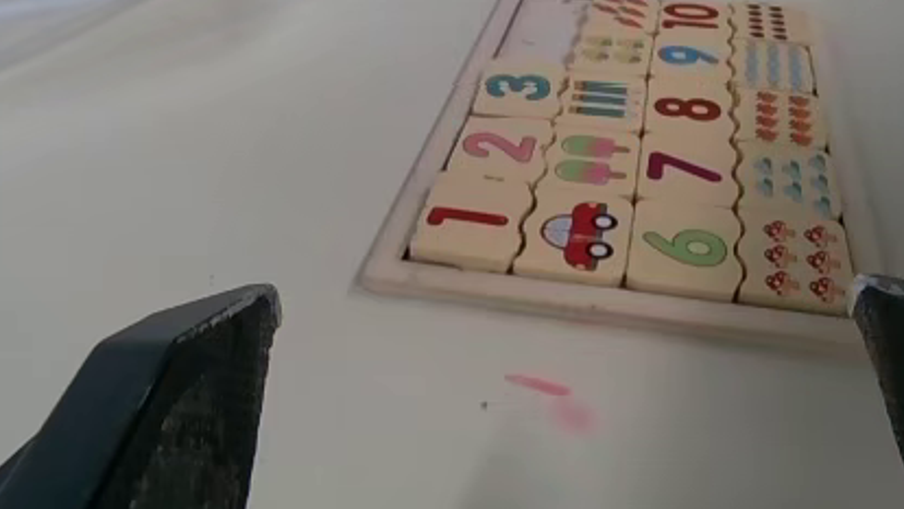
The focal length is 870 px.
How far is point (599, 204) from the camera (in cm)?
24.2
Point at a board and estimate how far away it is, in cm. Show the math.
Location: (678, 112)
Edges: (433, 130), (864, 187)
Size in the image = √((864 - 433)² + (187 - 130)²) = 435 px
Physical size ≈ 13.1 cm
Depth = focal length · physical size / size in the image = 870 · 13.1 / 435 = 26.2 cm
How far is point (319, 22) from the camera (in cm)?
34.9
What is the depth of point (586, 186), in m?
0.249
